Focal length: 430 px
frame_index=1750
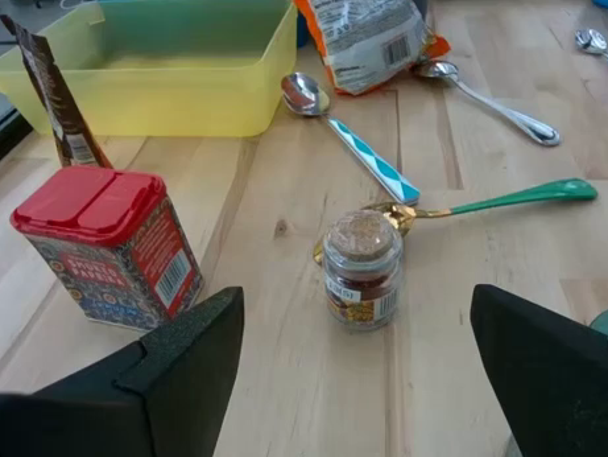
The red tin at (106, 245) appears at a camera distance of 0.193 meters.
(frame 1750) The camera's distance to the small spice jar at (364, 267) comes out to 0.200 meters.
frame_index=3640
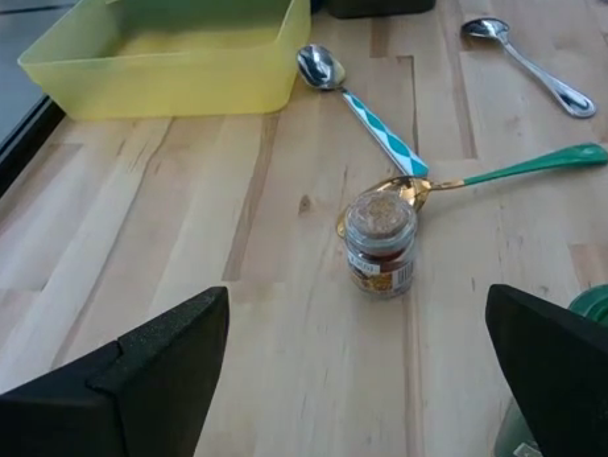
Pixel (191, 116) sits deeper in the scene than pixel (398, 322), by 0.168 meters.
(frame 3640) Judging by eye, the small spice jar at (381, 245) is 0.218 meters from the camera.
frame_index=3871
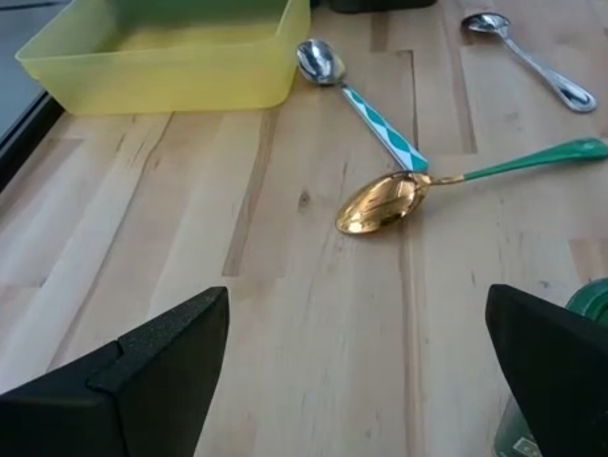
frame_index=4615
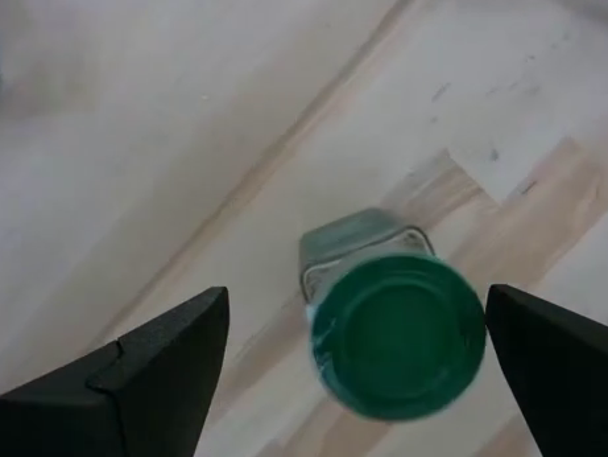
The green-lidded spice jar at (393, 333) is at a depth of 0.103 meters.
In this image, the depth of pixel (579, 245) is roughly 0.208 meters.
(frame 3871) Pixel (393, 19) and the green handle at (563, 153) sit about 0.261 meters from each other.
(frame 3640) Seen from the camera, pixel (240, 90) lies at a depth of 0.379 meters.
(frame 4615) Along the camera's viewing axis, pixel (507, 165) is 0.203 meters out.
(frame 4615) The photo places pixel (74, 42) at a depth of 0.196 meters.
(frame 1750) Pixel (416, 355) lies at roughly 0.219 meters from the camera.
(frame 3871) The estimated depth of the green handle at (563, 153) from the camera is 0.286 meters.
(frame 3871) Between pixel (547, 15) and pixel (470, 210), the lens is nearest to pixel (470, 210).
